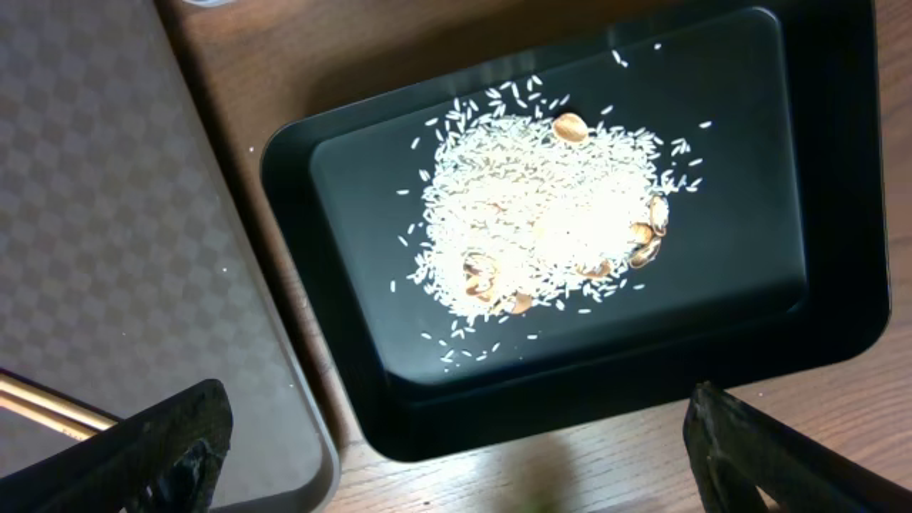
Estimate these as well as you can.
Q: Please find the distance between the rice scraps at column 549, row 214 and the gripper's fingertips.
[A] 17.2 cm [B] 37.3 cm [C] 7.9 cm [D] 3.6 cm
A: A
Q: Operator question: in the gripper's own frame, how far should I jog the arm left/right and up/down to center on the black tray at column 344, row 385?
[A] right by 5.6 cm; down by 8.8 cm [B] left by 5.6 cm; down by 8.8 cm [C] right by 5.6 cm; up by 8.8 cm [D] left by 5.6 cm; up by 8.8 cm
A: B
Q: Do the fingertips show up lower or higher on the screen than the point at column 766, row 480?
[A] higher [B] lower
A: A
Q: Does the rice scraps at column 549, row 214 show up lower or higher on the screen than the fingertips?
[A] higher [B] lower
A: A
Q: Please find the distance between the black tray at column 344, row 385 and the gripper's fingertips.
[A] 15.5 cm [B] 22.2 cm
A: A
